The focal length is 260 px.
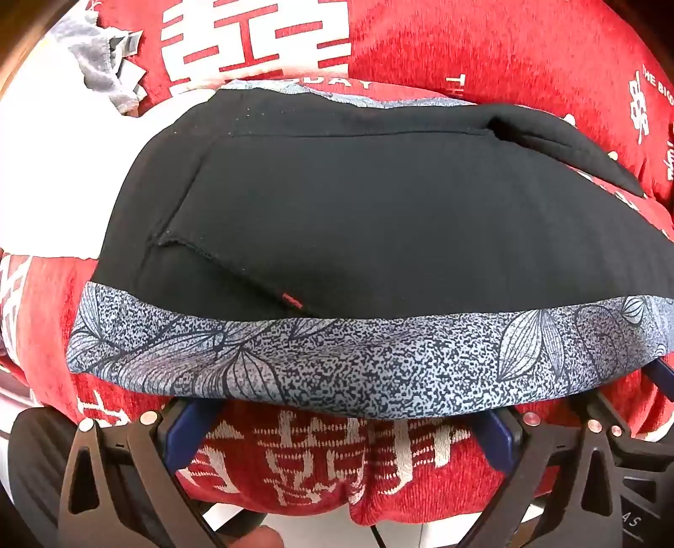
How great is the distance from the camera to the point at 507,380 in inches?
2.81

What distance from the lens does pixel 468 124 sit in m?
0.158

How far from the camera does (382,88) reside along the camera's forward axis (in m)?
0.312

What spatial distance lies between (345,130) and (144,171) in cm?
13.9

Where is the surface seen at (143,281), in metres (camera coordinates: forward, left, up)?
(0.100, 0.095, 0.003)

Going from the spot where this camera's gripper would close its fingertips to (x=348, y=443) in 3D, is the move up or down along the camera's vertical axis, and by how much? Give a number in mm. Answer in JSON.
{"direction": "down", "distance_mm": 34}

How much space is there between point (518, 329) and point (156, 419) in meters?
0.137

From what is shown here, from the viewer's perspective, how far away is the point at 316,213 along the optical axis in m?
0.119

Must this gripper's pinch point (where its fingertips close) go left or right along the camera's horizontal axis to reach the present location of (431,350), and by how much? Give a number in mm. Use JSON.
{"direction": "right", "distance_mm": 30}

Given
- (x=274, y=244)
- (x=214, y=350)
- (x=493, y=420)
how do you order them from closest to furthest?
(x=493, y=420) → (x=214, y=350) → (x=274, y=244)

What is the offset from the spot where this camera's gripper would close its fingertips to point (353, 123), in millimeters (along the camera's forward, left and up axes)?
(27, -10, 150)

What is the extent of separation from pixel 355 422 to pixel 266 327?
5.6cm

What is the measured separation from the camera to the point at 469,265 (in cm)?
10.8

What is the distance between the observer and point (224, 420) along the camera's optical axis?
101mm

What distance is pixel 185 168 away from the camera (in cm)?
13.0

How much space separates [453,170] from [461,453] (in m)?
0.155

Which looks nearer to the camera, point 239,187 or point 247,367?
point 247,367

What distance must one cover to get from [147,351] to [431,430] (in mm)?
131

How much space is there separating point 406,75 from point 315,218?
39.2 centimetres

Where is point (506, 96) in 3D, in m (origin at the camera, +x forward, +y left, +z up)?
(0.292, -0.294, 0.334)

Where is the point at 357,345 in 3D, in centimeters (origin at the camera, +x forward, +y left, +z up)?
(8.5, -0.6, -2.0)

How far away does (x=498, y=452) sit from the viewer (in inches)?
2.39

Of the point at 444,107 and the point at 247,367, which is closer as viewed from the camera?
the point at 247,367

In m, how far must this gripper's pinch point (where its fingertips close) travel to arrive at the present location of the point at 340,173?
0.095

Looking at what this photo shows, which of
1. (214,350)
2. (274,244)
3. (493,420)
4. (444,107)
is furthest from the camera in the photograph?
(444,107)

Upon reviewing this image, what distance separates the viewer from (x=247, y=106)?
0.587 ft

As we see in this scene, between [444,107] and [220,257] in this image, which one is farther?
[444,107]
